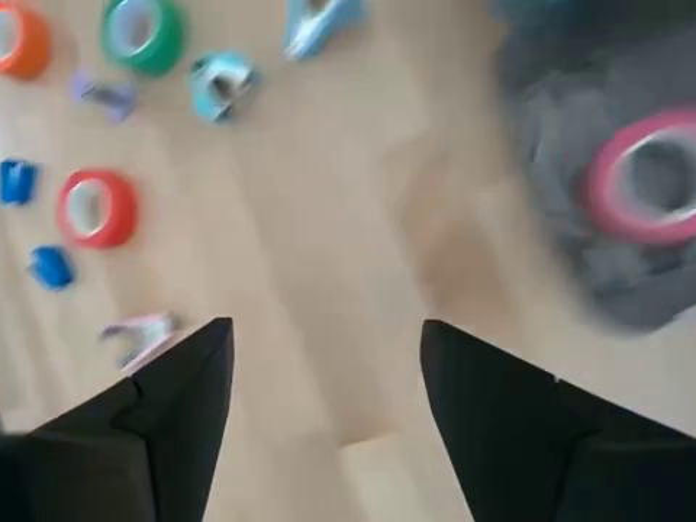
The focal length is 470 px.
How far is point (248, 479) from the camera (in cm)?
34.9
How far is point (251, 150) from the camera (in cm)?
33.8
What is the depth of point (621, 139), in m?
0.23
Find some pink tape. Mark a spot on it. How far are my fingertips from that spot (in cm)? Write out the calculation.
Where the fingertips would meet: at (335, 339), depth ~ 10.9 cm
Pink tape: at (616, 218), depth ~ 24.1 cm
Ahead = object depth - fingertip depth = 24.1 - 10.9 = 13.2 cm
Right of the fingertips ~ 15.8 cm
Down from the fingertips ~ -3.9 cm
Distance = sqrt(ahead**2 + right**2 + down**2) = sqrt(13.2**2 + 15.8**2 + (-3.9)**2) = 21.0 cm
